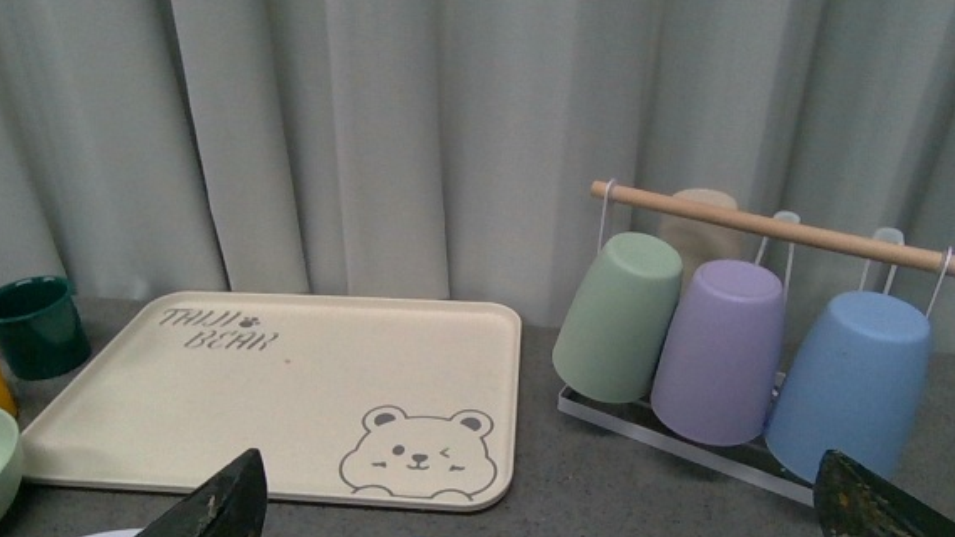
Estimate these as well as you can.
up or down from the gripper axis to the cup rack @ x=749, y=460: down
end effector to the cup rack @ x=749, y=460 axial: 292 mm
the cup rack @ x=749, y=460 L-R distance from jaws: 193 mm to the right
